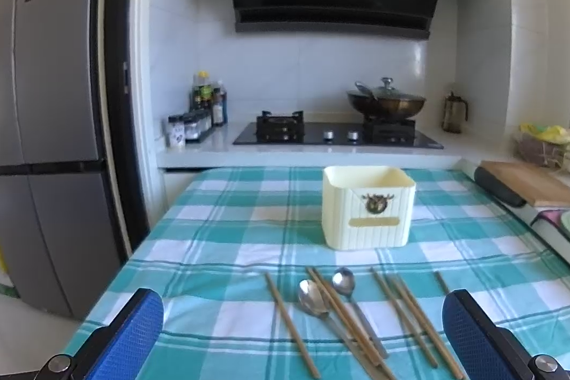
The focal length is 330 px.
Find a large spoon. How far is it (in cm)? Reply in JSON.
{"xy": [345, 279], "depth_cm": 49.9}
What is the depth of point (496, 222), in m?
0.700
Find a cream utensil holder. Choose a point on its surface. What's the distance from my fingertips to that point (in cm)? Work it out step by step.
Where the fingertips would meet: pixel (301, 283), depth ≈ 13.1 cm
Cream utensil holder: pixel (365, 201), depth ≈ 57.1 cm
Forward = object depth − fingertip depth = 57.1 − 13.1 = 44.0 cm
Right of the fingertips ≈ 11.1 cm
Down from the fingertips ≈ -2.7 cm
Straight-line distance = √(forward² + right² + down²) = √(44.0² + 11.1² + (-2.7)²) = 45.5 cm
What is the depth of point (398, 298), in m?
0.476
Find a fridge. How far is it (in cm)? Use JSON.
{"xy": [34, 85], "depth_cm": 85.8}
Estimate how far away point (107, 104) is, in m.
0.883
